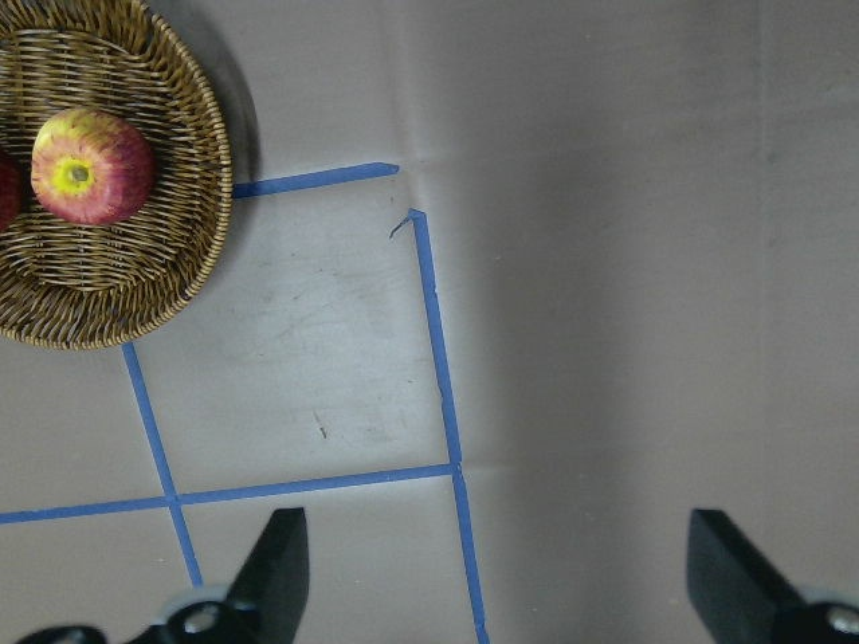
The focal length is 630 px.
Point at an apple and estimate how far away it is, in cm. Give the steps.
Location: (94, 161)
Opposite edges: (90, 225), (96, 111)
Size in the image = √((96 − 90)² + (225 − 111)²) = 114 px
True size ≈ 7.0 cm
Distance from the camera = focal length × true size / size in the image = 630 × 7.0 / 114 = 38.7 cm
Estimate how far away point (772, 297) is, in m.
0.453
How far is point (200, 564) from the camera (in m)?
0.544
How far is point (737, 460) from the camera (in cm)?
49.3
